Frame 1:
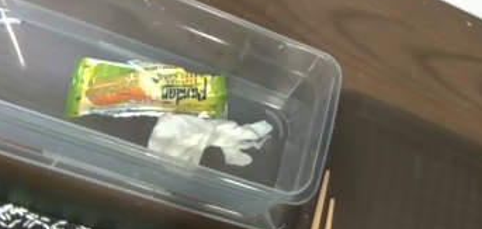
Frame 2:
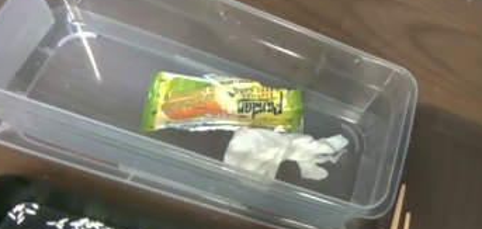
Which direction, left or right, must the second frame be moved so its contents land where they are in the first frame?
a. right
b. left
b
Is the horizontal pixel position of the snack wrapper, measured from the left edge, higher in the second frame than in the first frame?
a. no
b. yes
b
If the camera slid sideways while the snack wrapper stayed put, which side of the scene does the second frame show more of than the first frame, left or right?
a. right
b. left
b
